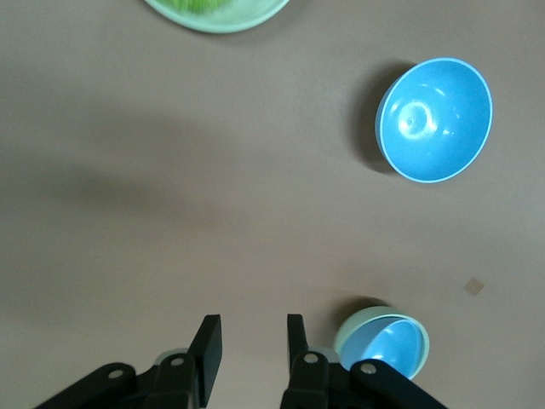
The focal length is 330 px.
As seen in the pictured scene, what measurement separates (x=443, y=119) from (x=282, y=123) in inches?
7.63

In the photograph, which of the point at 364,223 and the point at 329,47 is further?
the point at 364,223

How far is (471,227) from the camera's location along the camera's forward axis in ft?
1.557

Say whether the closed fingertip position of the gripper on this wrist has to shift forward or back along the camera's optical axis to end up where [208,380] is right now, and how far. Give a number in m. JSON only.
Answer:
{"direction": "back", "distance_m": 0.033}

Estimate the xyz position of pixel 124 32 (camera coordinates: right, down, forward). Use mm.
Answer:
(-157, -183, 341)

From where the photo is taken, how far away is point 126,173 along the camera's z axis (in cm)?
38.3

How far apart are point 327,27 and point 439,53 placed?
14.4cm

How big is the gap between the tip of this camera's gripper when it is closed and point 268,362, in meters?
0.370

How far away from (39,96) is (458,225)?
54.6 centimetres

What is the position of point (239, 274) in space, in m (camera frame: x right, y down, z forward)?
(-0.048, 0.089, 0.443)

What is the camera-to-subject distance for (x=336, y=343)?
0.456m

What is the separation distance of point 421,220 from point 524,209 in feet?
0.538

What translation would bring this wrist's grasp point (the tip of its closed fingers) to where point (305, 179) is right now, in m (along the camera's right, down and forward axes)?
(0.048, -0.099, 0.253)

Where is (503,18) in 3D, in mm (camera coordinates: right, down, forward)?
(274, -228, 394)

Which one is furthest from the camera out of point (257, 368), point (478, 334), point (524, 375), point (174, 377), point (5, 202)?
point (524, 375)

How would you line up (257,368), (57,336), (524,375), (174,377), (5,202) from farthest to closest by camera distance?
(524,375), (257,368), (57,336), (5,202), (174,377)

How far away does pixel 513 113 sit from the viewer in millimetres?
431

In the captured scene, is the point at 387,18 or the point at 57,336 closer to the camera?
the point at 387,18

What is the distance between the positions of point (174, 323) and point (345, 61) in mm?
400

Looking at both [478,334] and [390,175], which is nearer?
[390,175]

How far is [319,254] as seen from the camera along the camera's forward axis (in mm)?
451

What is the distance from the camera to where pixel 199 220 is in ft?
1.355

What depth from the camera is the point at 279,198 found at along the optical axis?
42.0cm

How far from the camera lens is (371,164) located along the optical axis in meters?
0.424

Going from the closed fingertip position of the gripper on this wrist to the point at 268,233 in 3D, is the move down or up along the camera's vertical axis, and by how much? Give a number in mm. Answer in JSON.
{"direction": "up", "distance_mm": 30}

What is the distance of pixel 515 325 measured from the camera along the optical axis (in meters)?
0.543

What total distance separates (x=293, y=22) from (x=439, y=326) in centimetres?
48.8
